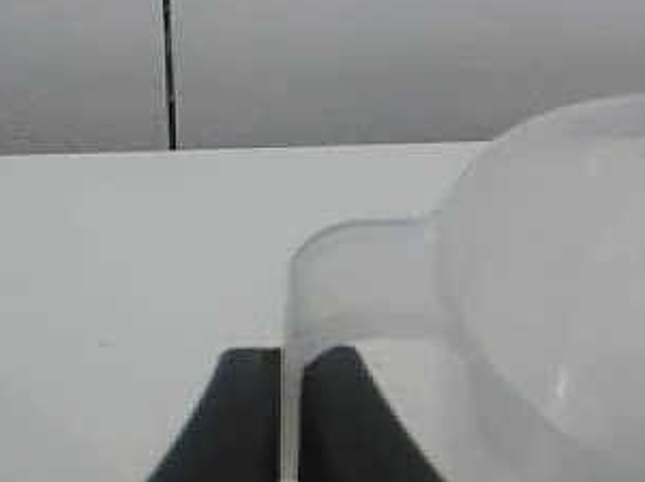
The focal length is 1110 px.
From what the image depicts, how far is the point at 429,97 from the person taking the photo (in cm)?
56.8

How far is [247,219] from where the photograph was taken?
18.31 inches

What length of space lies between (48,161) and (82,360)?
5.00 inches

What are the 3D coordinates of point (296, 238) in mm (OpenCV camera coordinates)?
(-11, -1, 456)

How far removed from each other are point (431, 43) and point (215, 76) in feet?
0.358

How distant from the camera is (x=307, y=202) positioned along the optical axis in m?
0.475

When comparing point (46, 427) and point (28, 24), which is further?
point (28, 24)

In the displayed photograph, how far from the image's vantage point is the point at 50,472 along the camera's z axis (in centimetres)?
36.2

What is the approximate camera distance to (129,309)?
42.2 centimetres

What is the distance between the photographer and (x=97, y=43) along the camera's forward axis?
527 mm

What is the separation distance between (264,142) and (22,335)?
20.4 cm

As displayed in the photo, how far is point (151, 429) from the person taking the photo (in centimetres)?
37.7

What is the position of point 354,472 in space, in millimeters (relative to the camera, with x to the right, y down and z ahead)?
(3, 19, 92)

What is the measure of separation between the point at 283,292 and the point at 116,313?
64 mm

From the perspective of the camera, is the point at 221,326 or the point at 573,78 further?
the point at 573,78

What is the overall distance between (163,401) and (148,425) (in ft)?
0.038

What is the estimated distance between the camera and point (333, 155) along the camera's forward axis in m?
0.502

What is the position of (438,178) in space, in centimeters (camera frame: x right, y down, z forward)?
(5.1, -2.8, 49.1)

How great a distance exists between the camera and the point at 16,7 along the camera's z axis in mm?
510

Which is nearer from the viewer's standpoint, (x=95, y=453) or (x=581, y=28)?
(x=95, y=453)

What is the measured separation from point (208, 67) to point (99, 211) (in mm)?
111
